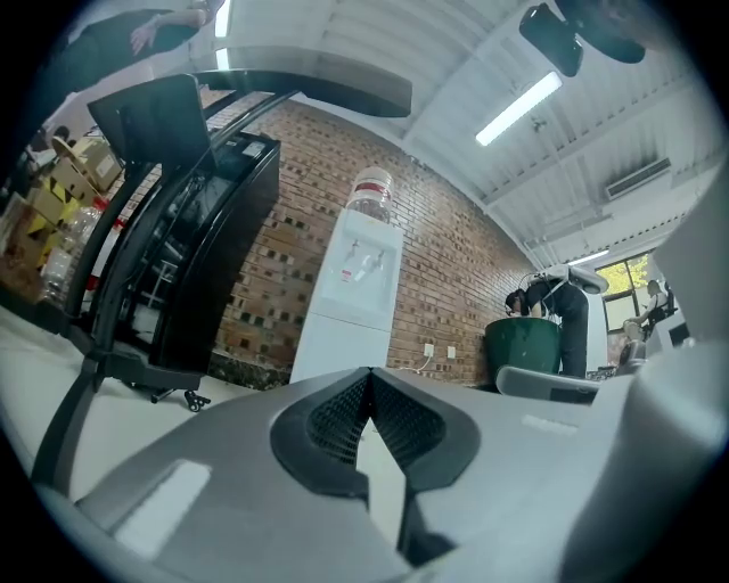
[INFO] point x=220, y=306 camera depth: 62.3cm
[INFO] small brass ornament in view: no
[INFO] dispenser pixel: x=355, y=301
